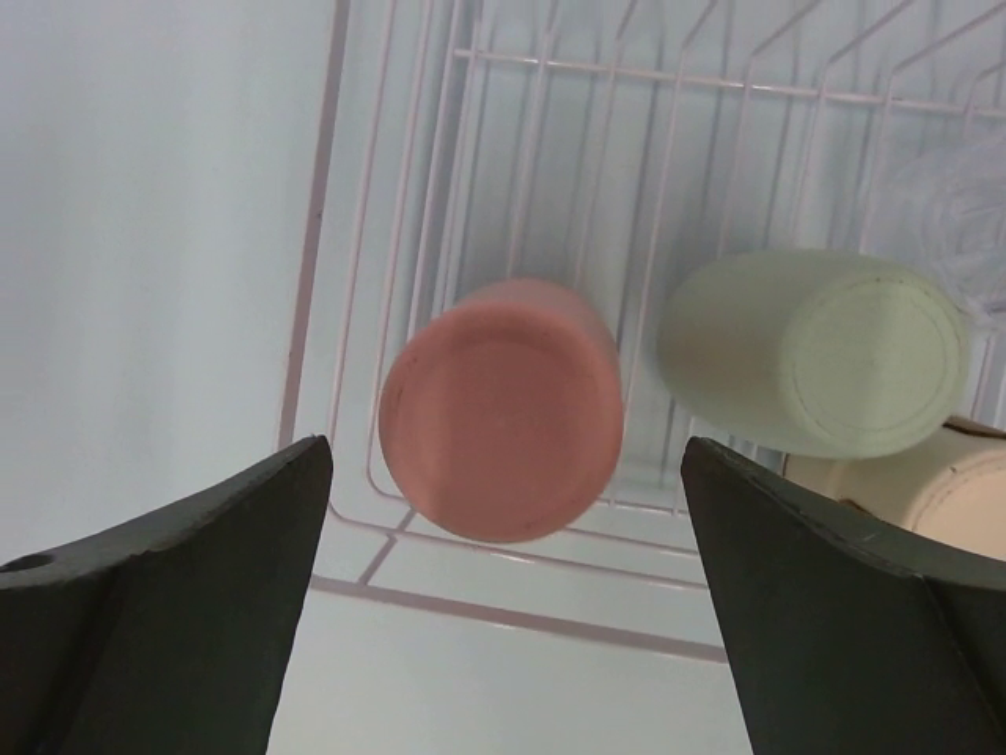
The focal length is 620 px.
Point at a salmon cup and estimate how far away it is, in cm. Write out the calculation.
Pixel: (500, 409)
Endpoints: (379, 411), (621, 411)
Size in pixels = 621 - 379 = 242 px
Physical size ≈ 6.0 cm
Depth = focal length · physical size / size in pixels = 620 · 6.0 / 242 = 15.4 cm
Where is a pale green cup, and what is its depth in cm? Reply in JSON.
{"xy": [810, 354], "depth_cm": 16.4}
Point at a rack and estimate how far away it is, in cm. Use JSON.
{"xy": [412, 189], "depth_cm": 30.1}
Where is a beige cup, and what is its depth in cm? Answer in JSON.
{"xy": [928, 488], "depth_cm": 18.6}
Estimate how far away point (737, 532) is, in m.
0.114
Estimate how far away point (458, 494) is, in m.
0.152
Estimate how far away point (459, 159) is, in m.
0.297
